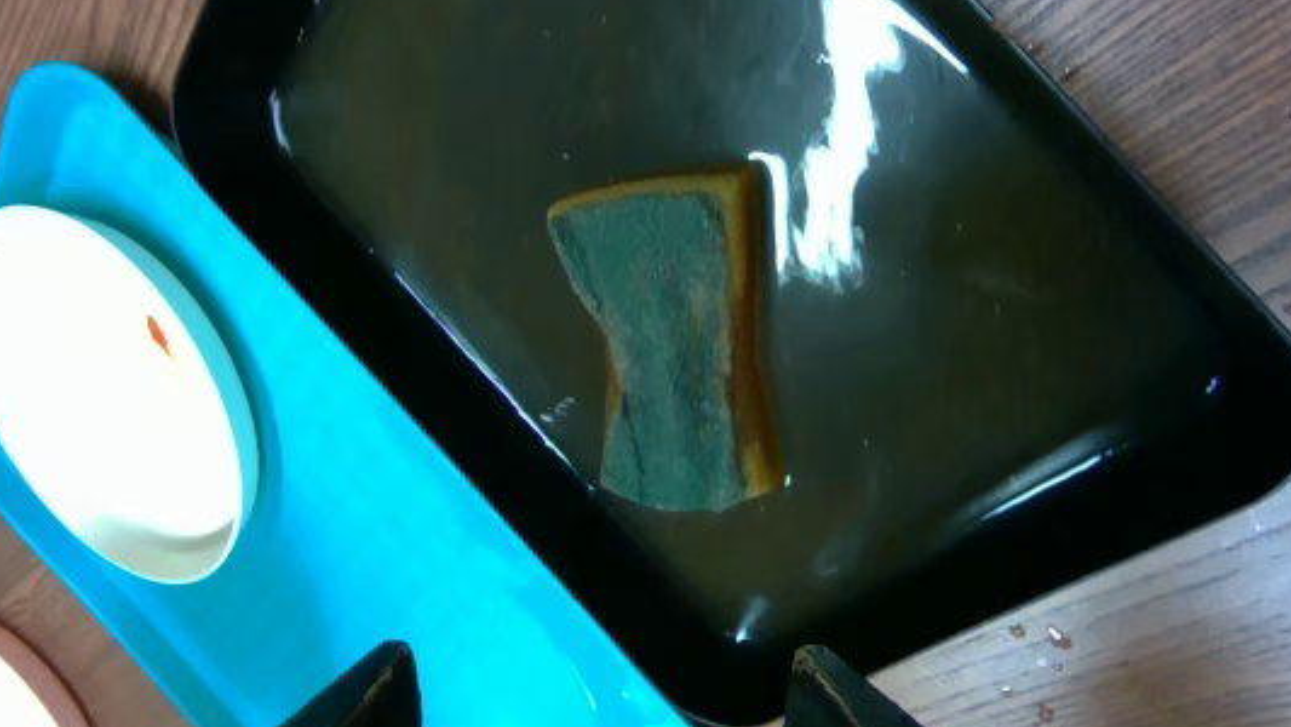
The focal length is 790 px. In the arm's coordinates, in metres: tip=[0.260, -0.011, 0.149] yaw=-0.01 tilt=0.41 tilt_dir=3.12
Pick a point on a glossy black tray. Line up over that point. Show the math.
Glossy black tray: pixel (1049, 396)
Spot straight below the gripper: (817, 322)
Offset right in the image ≈ 0.061 m
Offset up in the image ≈ -0.011 m
Image right, in the arm's axes = (cos(yaw), sin(yaw)) = (cos(-0.01), sin(-0.01)) = (1.000, -0.010)
Image up, in the arm's axes = (-sin(yaw), cos(yaw)) = (0.010, 1.000)
Move = offset right × image right + offset up × image up = 0.061 × (1.000, -0.010) + (-0.011) × (0.010, 1.000) = (0.061, -0.012) m
Target = tip + move = (0.260, -0.011) + (0.061, -0.012) = (0.321, -0.023) m
Distance to move = √(0.061² + (-0.012)²) = 0.062 m
Already lined up (within 0.02 m)? 0.062 ≥ 0.02, so no
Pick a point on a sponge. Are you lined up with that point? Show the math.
Sponge: pixel (657, 236)
Spot straight below the gripper: (817, 322)
Offset right in the image ≈ -0.041 m
Offset up in the image ≈ 0.025 m
Image right, in the arm's axes = (cos(yaw), sin(yaw)) = (cos(-0.01), sin(-0.01)) = (1.000, -0.010)
Image up, in the arm's axes = (-sin(yaw), cos(yaw)) = (0.010, 1.000)
Move = offset right × image right + offset up × image up = -0.041 × (1.000, -0.010) + 0.025 × (0.010, 1.000) = (-0.041, 0.025) m
Target = tip + move = (0.260, -0.011) + (-0.041, 0.025) = (0.219, 0.014) m
Distance to move = √((-0.041)² + 0.025²) = 0.048 m
Lined up (within 0.02 m)? 0.048 ≥ 0.02, so no
